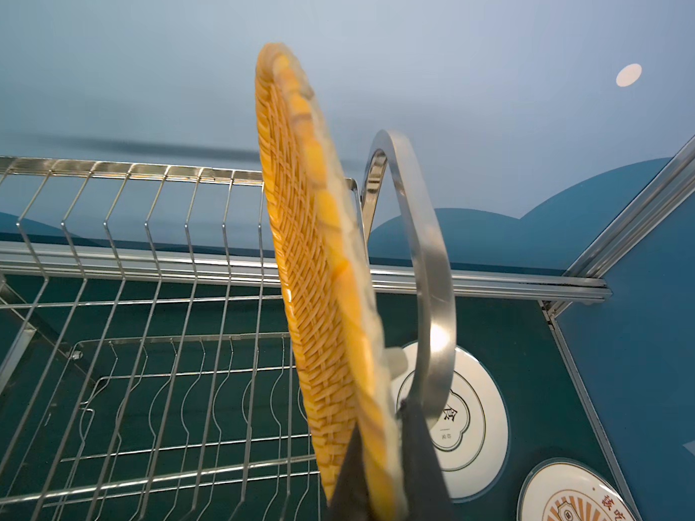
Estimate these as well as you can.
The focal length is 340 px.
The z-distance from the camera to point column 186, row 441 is 0.451 m.
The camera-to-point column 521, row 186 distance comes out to 0.462 m.
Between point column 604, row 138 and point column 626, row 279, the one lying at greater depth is point column 626, row 279.
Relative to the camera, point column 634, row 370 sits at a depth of 0.485 m.
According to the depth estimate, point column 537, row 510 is 0.439 m from the camera.
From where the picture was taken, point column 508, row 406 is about 0.525 m away.
